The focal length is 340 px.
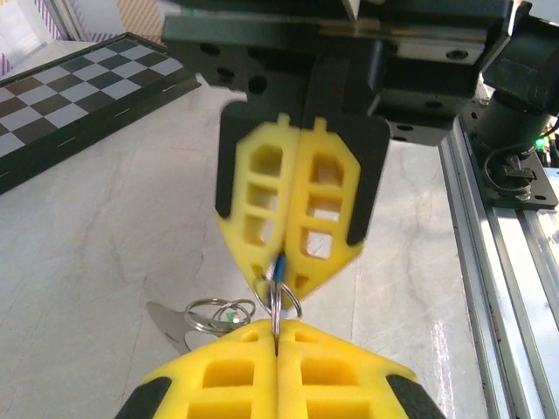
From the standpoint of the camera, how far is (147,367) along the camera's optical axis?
0.259 m

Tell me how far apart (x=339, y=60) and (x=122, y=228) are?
314 mm

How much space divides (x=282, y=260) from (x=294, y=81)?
56 millimetres

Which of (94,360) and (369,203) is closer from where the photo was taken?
(369,203)

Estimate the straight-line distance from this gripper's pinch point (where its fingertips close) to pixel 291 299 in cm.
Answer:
2.3

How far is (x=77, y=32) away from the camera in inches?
28.47

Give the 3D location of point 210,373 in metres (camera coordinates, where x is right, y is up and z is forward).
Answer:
(-0.013, -0.034, 0.072)

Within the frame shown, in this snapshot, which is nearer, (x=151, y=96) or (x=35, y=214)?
(x=35, y=214)

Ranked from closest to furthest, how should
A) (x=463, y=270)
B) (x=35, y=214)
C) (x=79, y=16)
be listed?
1. (x=463, y=270)
2. (x=35, y=214)
3. (x=79, y=16)

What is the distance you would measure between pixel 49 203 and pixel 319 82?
0.385 meters

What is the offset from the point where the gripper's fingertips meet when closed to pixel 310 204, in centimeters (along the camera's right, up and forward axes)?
(1.1, 3.7, 1.6)

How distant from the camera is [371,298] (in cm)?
29.0

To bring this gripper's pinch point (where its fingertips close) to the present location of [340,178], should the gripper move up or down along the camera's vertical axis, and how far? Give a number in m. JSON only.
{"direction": "up", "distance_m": 0.045}

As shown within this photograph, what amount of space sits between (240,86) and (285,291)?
0.080m

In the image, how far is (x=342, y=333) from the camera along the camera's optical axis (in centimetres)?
27.1

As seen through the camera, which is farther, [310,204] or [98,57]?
[98,57]

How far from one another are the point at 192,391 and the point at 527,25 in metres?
0.394

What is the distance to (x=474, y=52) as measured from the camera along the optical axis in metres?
0.097

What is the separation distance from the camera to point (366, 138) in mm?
97

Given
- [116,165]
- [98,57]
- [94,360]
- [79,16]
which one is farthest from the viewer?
[79,16]

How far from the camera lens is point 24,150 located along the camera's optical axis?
15.15 inches

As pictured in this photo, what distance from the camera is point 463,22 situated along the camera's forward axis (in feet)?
0.302

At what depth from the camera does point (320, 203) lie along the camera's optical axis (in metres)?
0.110

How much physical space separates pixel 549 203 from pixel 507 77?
134 mm

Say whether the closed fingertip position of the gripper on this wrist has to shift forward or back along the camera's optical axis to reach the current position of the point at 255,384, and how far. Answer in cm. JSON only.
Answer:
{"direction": "back", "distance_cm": 3.1}

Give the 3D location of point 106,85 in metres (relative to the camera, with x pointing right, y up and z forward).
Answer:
(-0.231, 0.173, 0.469)

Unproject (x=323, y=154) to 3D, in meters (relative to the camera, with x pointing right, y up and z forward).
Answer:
(0.015, 0.017, 0.102)
